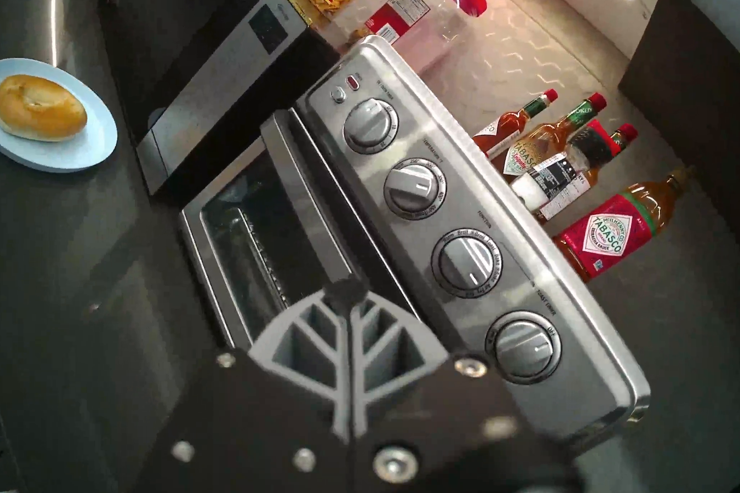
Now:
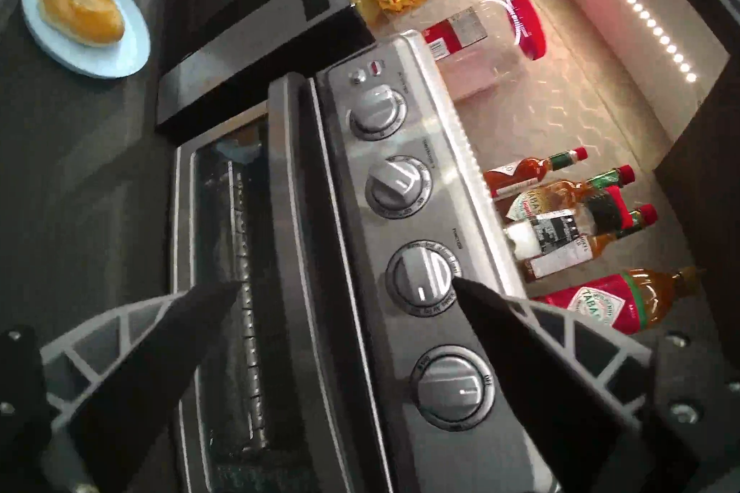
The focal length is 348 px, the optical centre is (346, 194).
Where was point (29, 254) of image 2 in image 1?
[86, 367]
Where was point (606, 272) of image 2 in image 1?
[606, 195]
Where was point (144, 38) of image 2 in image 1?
[106, 116]
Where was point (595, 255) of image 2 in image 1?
[592, 183]
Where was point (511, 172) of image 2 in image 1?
[494, 132]
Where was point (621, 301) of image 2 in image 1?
[629, 218]
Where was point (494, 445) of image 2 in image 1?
[574, 381]
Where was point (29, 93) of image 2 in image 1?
[20, 210]
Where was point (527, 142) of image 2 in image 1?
[492, 95]
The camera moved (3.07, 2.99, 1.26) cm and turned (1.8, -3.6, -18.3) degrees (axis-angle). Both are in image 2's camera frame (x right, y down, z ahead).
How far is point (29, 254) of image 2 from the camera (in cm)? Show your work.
In image 1: (86, 367)
Lens distortion: too large to triangulate
Estimated depth ≈ 26.1 cm
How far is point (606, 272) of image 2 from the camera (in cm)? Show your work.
In image 1: (606, 195)
Lens distortion: too large to triangulate
Estimated depth ≈ 47.9 cm
